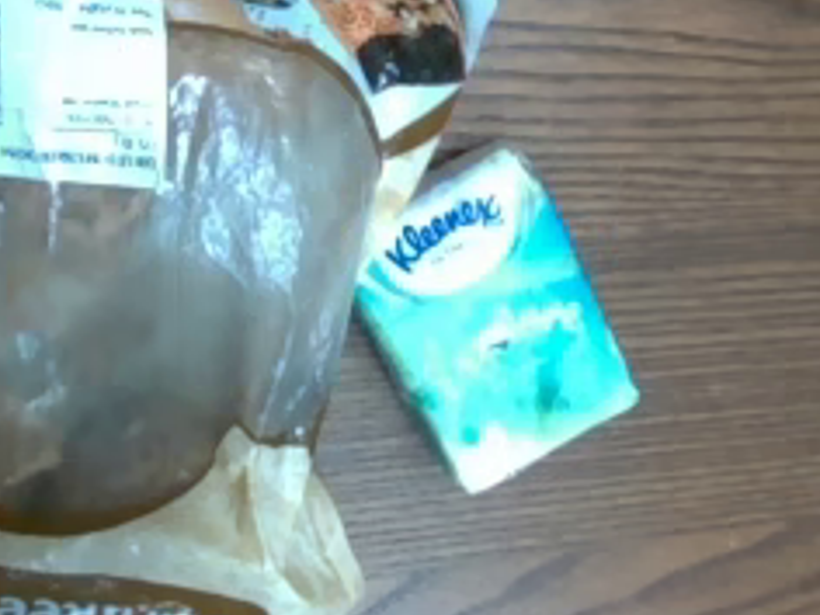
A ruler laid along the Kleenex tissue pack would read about 0.073 m.
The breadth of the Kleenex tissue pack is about 0.052 m.
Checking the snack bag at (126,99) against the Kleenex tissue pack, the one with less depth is the snack bag.
